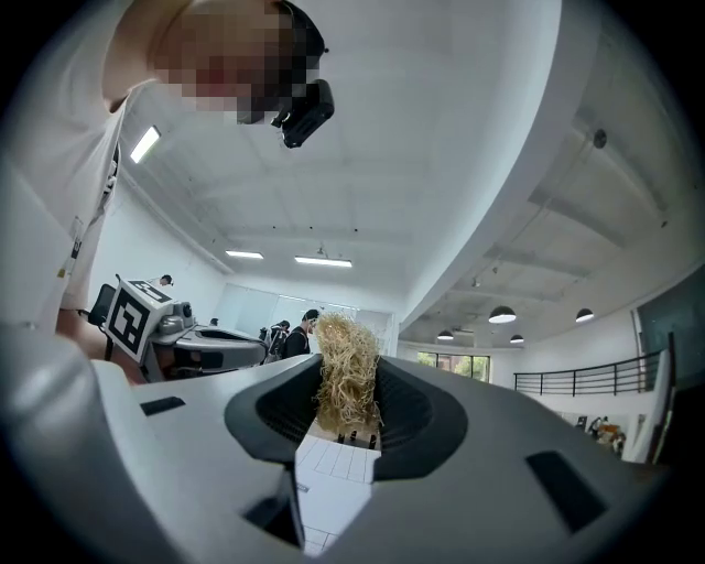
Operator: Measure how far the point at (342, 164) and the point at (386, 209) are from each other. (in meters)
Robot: 1.128 m.
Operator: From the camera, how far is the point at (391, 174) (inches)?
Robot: 91.6 in.
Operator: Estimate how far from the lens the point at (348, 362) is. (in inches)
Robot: 3.3 in.
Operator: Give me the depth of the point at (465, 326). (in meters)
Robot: 4.851 m.
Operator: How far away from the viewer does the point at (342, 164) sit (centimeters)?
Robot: 234.9 cm.
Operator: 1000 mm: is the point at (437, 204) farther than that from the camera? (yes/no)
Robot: Yes.
